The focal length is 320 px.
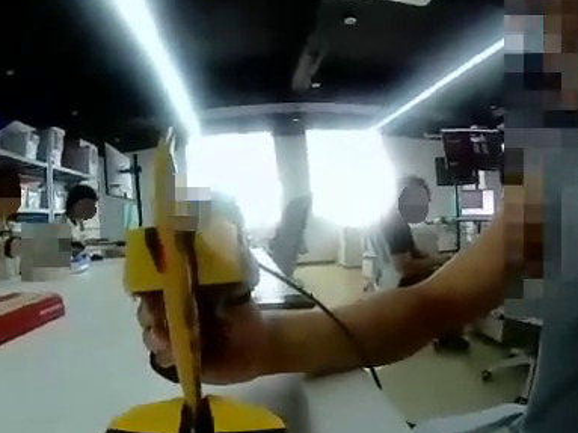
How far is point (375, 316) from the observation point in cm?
34.5

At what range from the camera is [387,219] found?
2094 mm

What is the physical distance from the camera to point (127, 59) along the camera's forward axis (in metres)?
2.91

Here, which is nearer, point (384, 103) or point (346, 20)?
point (346, 20)

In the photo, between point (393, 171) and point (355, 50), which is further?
point (393, 171)

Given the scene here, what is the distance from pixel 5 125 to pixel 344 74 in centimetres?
442.3

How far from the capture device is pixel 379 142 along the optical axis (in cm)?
536.8

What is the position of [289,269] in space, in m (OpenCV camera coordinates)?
(0.002, 0.178, 1.080)

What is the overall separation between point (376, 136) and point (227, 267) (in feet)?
18.59

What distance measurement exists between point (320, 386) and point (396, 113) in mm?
5033

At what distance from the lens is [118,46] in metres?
2.62

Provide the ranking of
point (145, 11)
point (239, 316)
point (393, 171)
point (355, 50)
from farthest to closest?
point (393, 171), point (355, 50), point (145, 11), point (239, 316)

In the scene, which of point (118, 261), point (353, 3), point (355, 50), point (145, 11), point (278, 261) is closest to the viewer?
point (278, 261)

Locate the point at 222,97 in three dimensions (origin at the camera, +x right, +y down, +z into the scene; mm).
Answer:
(-915, -1811, 4502)

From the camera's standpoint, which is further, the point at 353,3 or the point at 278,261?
the point at 353,3

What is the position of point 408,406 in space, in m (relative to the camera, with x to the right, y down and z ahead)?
(0.708, 0.963, 1.410)

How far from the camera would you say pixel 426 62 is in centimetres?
362.1

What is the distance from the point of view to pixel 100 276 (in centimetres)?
105.2

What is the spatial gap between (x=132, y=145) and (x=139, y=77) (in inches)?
71.50

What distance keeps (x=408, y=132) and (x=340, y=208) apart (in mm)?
2030

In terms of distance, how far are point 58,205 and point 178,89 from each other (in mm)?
2108

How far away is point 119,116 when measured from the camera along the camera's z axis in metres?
4.30

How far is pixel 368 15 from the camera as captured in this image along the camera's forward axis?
2705 millimetres
